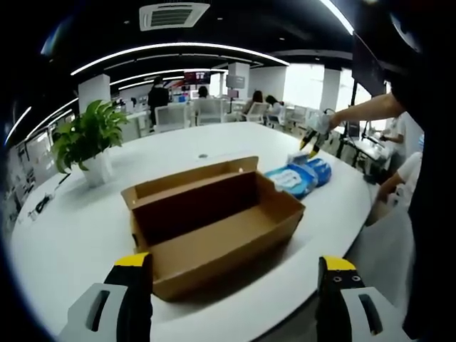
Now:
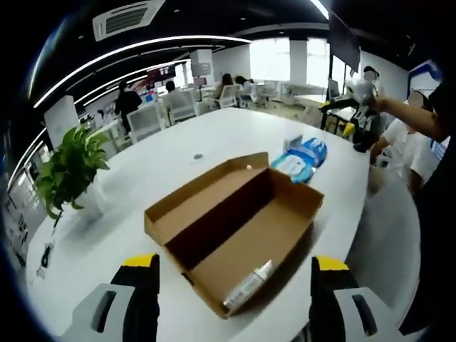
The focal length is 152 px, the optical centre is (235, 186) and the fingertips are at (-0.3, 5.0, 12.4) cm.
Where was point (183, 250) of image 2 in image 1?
[150, 221]
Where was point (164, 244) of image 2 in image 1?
[132, 209]
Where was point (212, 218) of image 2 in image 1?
[186, 202]
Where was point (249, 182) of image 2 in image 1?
[229, 178]
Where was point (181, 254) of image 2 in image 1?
[146, 223]
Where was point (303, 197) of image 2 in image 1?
[284, 206]
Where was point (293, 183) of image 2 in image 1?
[278, 191]
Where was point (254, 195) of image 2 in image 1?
[234, 194]
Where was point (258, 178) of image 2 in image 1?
[242, 179]
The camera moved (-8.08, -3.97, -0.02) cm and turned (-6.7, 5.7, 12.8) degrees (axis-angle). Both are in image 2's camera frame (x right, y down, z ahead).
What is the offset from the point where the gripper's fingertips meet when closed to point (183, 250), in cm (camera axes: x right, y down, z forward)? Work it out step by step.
Match in image 1: (150, 221)
Lens distortion: too large to triangulate
Depth: about 25.6 cm
Right of the camera: about -9.8 cm
Down from the camera: about 11.9 cm
Offset = (right, down, depth) - fingertips = (-9.8, 11.9, 25.6) - (-0.3, 5.0, 12.4) = (-9.5, 6.9, 13.2) cm
Between the fingers? no
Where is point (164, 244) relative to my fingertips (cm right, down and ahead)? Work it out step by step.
Match in image 1: (132, 209)
Lens distortion: too large to triangulate
Depth: about 22.3 cm
Right of the camera: about -12.1 cm
Down from the camera: about 9.8 cm
Offset = (right, down, depth) - fingertips = (-12.1, 9.8, 22.3) - (-0.3, 5.0, 12.4) = (-11.8, 4.8, 9.9) cm
Between the fingers? no
